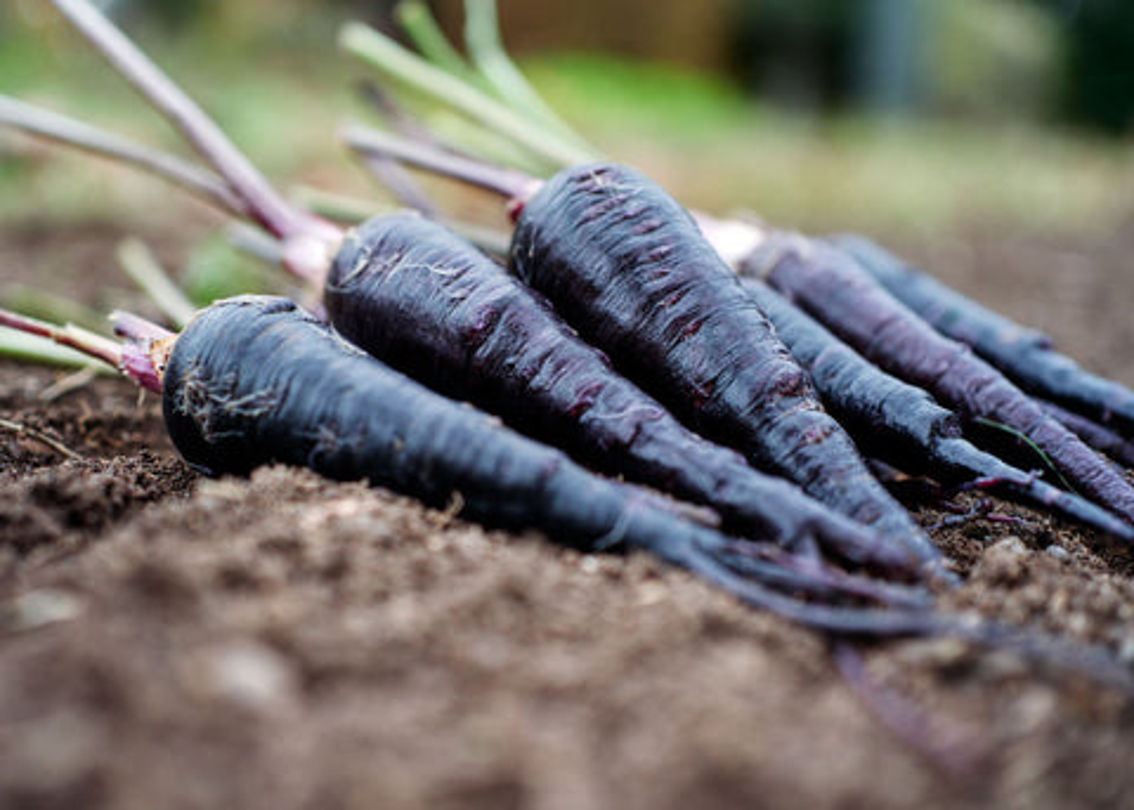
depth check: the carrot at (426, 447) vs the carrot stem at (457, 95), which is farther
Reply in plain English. Farther: the carrot stem
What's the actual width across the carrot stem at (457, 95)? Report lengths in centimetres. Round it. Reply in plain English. Somewhere near 1 centimetre.
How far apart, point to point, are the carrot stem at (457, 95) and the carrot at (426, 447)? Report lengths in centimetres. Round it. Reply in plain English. It's about 17 centimetres.
